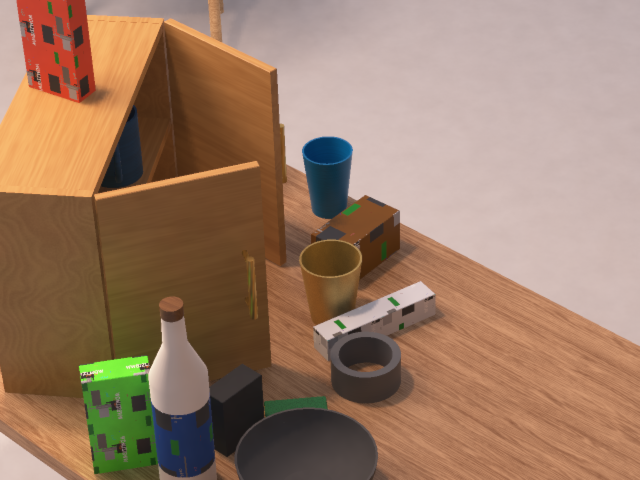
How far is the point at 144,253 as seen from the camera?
2451mm

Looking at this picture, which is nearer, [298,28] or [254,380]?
[254,380]

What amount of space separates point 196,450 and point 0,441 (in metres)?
1.318

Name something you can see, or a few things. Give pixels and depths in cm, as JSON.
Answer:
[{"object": "box", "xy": [365, 231], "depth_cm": 277.0}]

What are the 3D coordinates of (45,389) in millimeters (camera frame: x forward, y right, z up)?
(2599, -387, -211)

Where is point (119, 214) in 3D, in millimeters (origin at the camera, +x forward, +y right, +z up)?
(2402, -262, 33)

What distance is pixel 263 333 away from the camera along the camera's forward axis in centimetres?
259.7

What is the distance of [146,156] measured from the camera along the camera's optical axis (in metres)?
2.754

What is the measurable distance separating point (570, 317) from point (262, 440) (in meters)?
0.534

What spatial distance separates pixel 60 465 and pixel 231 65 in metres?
0.627

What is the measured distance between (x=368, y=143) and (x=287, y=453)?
6.603 ft

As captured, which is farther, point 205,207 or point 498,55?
point 498,55

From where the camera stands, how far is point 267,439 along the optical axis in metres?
2.465

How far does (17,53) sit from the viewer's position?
15.730ft

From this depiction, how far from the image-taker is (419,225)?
4142 mm

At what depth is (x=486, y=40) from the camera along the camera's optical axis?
15.680ft

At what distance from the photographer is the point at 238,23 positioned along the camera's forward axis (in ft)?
16.030

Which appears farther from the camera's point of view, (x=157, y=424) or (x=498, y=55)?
(x=498, y=55)
